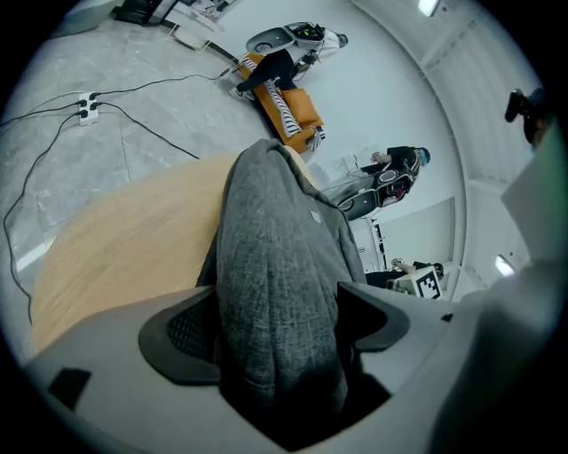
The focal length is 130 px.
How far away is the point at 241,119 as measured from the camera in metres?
1.109

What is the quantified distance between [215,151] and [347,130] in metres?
1.791

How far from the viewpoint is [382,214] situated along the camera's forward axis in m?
1.829

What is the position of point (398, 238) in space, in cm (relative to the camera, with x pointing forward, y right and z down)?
(191.5, 199.7, 22.9)

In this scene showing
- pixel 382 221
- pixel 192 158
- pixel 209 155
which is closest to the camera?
pixel 192 158

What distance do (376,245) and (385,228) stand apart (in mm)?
586

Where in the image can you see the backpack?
(275, 266)

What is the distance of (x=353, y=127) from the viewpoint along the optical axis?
4.952 feet

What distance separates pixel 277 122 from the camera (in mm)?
1354

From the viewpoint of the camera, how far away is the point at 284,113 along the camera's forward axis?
4.207 ft

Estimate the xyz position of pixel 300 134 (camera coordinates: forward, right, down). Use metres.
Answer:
(1.340, 0.191, -1.029)

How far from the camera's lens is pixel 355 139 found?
157.6 cm

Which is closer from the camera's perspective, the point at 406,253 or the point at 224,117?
the point at 224,117

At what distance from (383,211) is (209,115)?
244.8 cm

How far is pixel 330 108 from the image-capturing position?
1.499m

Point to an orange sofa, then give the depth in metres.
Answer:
(303, 107), 1.384 metres

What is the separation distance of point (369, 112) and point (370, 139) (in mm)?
404

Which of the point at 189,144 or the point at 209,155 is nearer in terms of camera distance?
the point at 189,144

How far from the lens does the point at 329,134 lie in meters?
1.670
